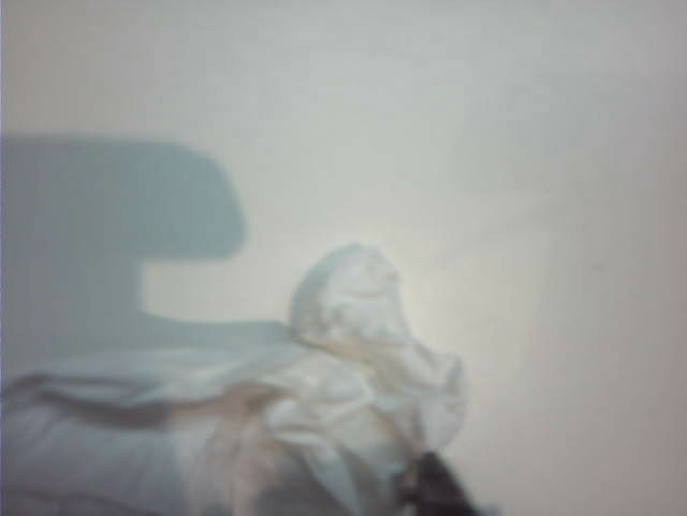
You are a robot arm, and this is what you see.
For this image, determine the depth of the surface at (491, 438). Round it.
about 5 in

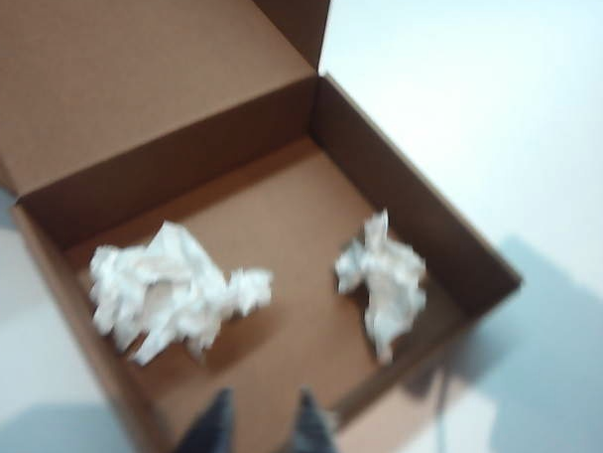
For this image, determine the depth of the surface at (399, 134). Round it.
about 14 in

